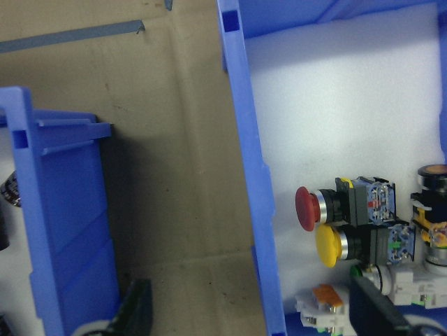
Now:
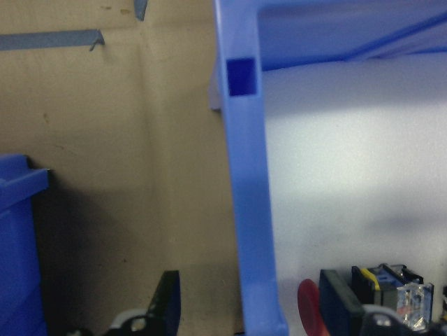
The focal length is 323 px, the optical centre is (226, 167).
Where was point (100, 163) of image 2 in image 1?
[146, 117]
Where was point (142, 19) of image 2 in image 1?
[170, 9]
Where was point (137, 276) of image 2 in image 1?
[176, 201]
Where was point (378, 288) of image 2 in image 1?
[351, 186]
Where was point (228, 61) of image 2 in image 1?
[222, 13]
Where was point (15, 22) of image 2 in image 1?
[83, 20]
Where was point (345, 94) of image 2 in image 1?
[321, 51]
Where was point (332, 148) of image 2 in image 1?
[314, 91]
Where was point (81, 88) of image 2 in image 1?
[130, 63]
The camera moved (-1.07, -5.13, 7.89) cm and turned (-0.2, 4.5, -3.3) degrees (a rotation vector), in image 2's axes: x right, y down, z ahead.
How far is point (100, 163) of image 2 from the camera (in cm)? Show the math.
Match in image 1: (146, 117)
Lens distortion: small
Corrected for the turn = (146, 117) rotated by (0.2, -4.5, 3.3) degrees = (122, 109)
Parallax in y = 109 - 163 = -54 px
Pixels from centre = 109 - 167 = -58 px
Depth = (focal length * move down - pixels from centre * move ahead) / parallax = (323 * (-5.13) - (-58) * 7.89) / (-54) = (-1656.99 - (-457.62)) / (-54) = -1199.37 / (-54) = 22.2 cm
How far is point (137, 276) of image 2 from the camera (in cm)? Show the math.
Match in image 1: (176, 201)
Lens distortion: small
Corrected for the turn = (176, 201) rotated by (0.2, -4.5, 3.3) degrees = (148, 197)
Parallax in y = 197 - 276 = -79 px
Pixels from centre = 197 - 167 = 30 px
Depth = (focal length * move down - pixels from centre * move ahead) / parallax = (323 * (-5.13) - 30 * 7.89) / (-79) = (-1656.99 - 236.7) / (-79) = -1893.69 / (-79) = 24.0 cm
